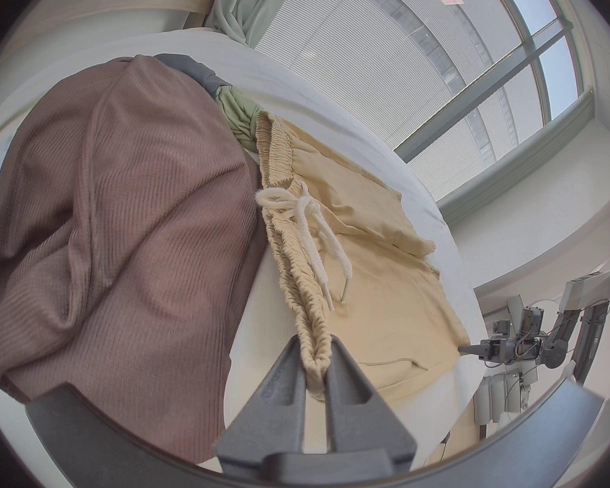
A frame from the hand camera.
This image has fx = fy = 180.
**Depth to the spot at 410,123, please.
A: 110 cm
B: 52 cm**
A: 110 cm

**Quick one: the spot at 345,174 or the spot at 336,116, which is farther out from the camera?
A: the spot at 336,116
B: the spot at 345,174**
A: the spot at 336,116

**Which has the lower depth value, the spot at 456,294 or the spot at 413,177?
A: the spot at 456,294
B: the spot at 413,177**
A: the spot at 456,294

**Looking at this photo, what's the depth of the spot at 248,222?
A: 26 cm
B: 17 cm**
B: 17 cm

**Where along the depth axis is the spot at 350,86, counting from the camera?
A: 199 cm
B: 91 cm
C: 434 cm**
B: 91 cm

